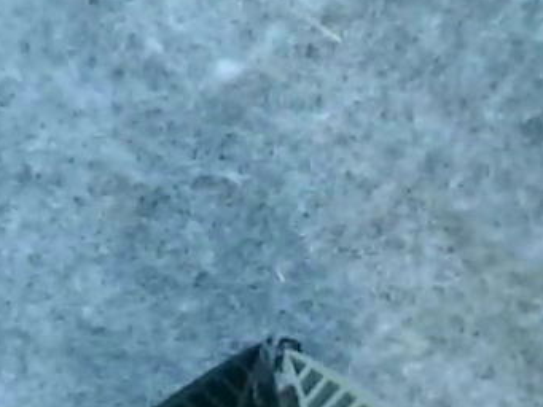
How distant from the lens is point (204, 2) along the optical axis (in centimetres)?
16.8

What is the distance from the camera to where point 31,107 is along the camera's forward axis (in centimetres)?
16.8

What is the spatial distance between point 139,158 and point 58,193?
20mm

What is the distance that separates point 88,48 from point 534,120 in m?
0.10

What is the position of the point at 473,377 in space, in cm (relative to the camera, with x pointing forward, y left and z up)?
(15.2, -4.4, -3.8)

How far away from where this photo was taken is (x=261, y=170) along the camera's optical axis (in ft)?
0.54

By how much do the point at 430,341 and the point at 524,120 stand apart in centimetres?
5.4

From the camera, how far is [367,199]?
0.536 ft

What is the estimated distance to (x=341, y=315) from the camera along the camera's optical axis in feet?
0.53

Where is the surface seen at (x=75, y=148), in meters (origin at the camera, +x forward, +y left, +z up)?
(0.167, 0.045, 0.012)

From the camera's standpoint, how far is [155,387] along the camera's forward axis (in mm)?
164

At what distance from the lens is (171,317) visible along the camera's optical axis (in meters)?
0.16

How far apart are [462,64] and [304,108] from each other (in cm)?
3.7

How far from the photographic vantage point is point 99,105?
6.59 inches

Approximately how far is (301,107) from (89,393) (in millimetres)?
81

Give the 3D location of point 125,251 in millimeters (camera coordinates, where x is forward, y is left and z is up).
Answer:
(166, 33, -11)

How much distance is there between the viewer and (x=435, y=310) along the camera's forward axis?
15.8 cm

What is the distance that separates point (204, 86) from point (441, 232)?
6.4cm
